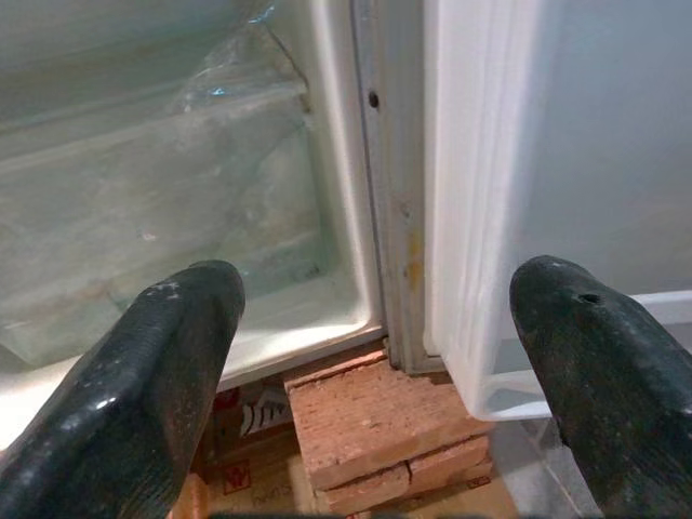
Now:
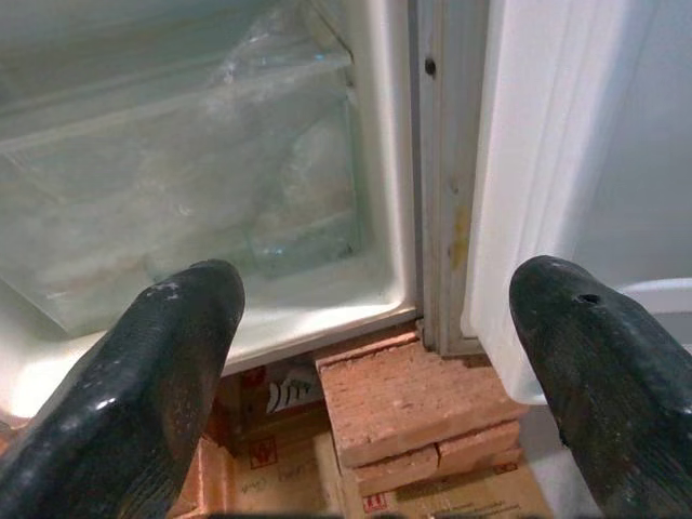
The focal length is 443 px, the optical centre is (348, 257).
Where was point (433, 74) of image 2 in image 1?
[376, 106]
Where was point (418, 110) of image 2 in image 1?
[367, 138]
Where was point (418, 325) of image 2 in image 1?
[385, 344]
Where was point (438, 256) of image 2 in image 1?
[396, 277]
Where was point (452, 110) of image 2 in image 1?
[398, 139]
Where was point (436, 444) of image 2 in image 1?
[406, 462]
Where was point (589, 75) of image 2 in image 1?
[507, 111]
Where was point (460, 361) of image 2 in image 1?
[427, 378]
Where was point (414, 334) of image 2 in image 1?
[382, 353]
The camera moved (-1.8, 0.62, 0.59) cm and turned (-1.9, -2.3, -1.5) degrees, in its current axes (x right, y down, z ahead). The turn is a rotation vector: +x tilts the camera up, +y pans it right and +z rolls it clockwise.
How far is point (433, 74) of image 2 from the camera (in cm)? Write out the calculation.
Match in image 1: (376, 106)
Lens distortion: small
With the camera's turn undone = (376, 106) rotated by (1.9, 2.3, 1.5) degrees = (399, 90)
Disparity in x = 399 − 433 = -34 px
Pixels from centre = 399 − 348 = 51 px
Depth = (focal length × move right − pixels from centre × move ahead) / disparity = (443 × (-1.8) − 51 × 0.59) / (-34) = (-797.4 − 30.09) / (-34) = -827.49 / (-34) = 24.3 cm
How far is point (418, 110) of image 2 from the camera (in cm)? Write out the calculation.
Match in image 1: (367, 138)
Lens distortion: small
With the camera's turn undone = (367, 138) rotated by (1.9, 2.3, 1.5) degrees = (388, 123)
Disparity in x = 388 − 418 = -30 px
Pixels from centre = 388 − 348 = 40 px
Depth = (focal length × move right − pixels from centre × move ahead) / disparity = (443 × (-1.8) − 40 × 0.59) / (-30) = (-797.4 − 23.6) / (-30) = -821 / (-30) = 27.4 cm
